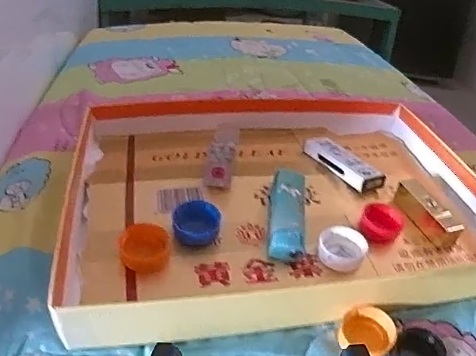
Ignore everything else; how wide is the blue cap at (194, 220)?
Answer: About 3.1 cm.
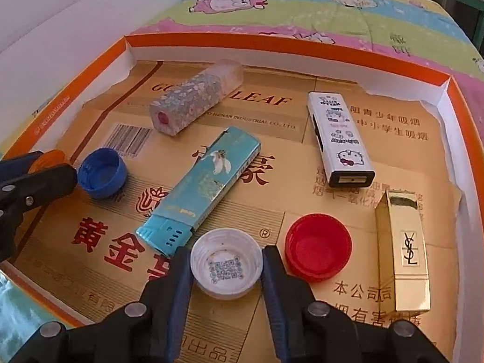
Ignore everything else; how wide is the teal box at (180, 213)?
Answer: About 2.2 cm.
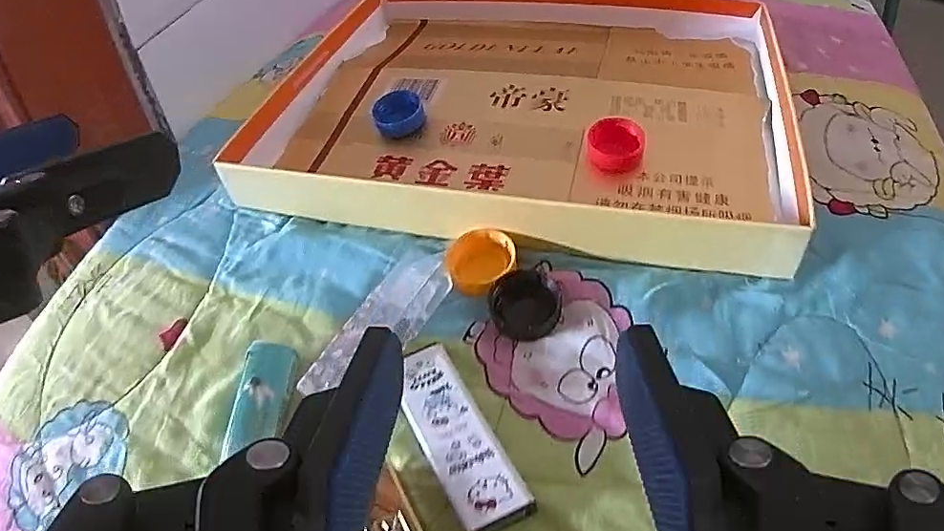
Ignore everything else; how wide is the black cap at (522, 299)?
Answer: About 2.9 cm.
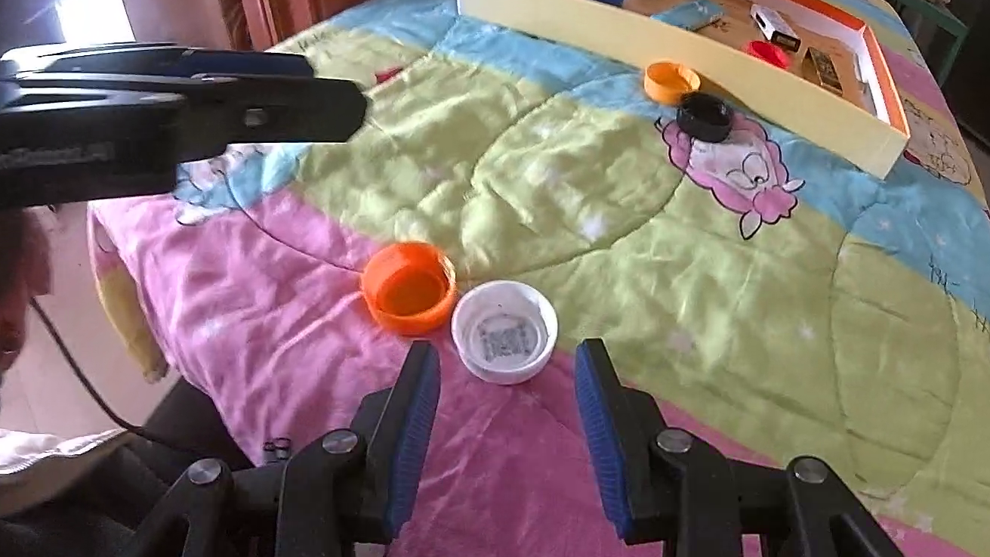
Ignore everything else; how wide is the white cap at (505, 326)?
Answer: About 3.2 cm.
